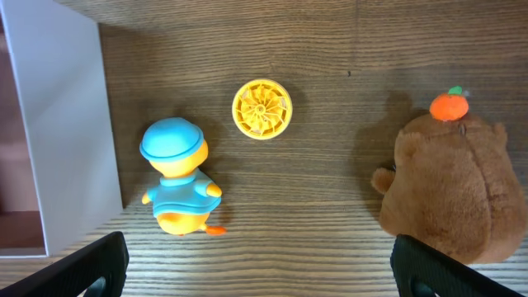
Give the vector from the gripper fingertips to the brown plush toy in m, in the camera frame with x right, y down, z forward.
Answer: 0.126, 0.003, 0.079
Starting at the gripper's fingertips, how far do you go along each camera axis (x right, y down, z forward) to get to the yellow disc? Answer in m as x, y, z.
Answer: 0.001, -0.069, 0.132
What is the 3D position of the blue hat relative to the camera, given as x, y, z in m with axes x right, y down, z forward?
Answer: -0.071, -0.008, 0.217
